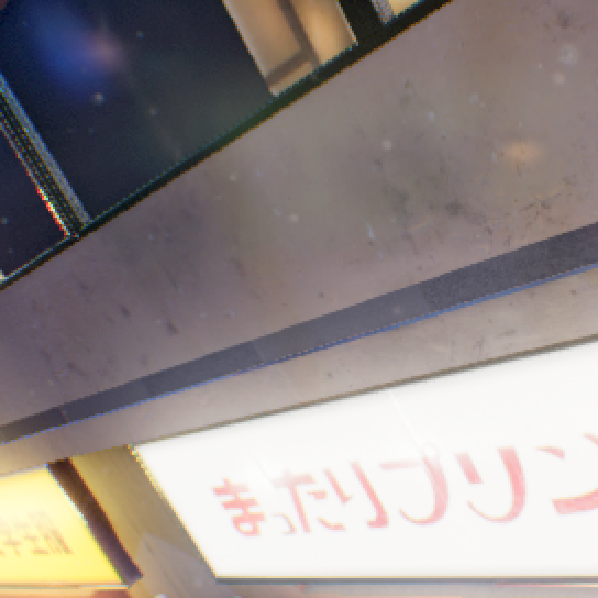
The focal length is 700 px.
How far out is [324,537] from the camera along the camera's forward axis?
15.4ft

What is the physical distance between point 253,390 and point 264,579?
1.96 m

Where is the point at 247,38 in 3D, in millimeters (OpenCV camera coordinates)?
(-238, -1413, 3964)

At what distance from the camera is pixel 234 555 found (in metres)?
5.58

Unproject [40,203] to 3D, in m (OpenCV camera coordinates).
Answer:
(-1.92, -0.76, 6.14)

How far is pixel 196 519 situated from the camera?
569 cm

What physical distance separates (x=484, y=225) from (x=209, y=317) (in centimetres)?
195

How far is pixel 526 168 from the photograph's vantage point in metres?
2.52

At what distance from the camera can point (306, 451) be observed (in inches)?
173

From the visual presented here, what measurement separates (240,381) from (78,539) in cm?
395

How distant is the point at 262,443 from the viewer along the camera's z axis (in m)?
4.66

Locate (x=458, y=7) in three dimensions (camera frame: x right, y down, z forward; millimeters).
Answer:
(576, -1040, 2436)

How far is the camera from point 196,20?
4206mm

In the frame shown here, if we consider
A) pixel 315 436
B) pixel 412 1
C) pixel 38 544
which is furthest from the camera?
pixel 38 544

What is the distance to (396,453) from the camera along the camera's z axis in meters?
3.88

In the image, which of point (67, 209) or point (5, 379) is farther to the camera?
point (5, 379)

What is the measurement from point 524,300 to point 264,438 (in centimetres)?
233

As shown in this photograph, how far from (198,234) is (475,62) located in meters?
1.93

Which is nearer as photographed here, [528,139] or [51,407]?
[528,139]

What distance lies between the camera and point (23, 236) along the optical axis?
6546 mm

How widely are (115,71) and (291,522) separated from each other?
3.14m

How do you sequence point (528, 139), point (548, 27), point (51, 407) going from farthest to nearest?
1. point (51, 407)
2. point (528, 139)
3. point (548, 27)

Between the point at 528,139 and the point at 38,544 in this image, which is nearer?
the point at 528,139
